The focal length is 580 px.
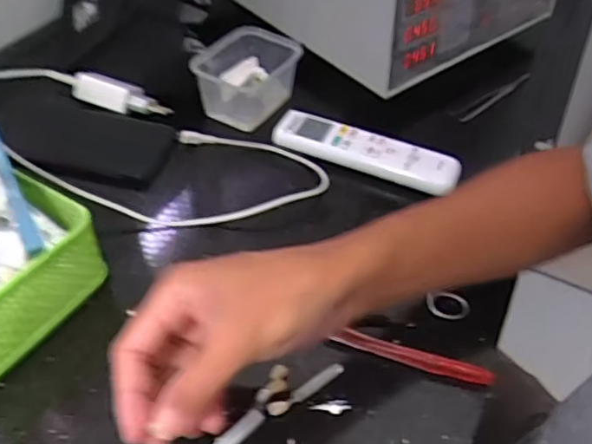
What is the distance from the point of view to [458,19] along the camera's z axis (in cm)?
61.6

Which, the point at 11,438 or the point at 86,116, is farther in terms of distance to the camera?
the point at 86,116

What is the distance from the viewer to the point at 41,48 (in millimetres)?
635

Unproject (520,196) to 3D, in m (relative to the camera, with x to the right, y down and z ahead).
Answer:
(0.147, -0.017, 0.368)

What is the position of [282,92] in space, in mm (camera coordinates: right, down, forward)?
(-15, -138, 619)

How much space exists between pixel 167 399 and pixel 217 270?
0.07 metres

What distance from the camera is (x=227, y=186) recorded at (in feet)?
1.74

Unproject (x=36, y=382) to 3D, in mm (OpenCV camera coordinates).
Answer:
(-164, 102, 379)

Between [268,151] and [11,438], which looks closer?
[11,438]

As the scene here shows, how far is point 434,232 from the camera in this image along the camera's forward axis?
1.099ft

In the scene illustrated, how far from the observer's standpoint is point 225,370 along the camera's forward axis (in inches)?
11.16

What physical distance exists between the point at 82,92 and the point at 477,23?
429 mm

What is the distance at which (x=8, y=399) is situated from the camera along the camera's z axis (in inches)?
14.61

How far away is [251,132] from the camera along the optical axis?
595mm

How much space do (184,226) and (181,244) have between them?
1.8 cm

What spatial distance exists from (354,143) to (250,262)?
27.4cm

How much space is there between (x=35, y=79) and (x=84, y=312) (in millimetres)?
302

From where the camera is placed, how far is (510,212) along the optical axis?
1.196 ft

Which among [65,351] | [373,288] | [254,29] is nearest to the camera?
[373,288]

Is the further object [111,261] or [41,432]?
[111,261]

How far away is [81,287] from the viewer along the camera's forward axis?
0.41 meters

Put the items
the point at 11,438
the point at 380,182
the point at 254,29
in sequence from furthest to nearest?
the point at 254,29, the point at 380,182, the point at 11,438

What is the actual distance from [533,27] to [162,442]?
2.204ft
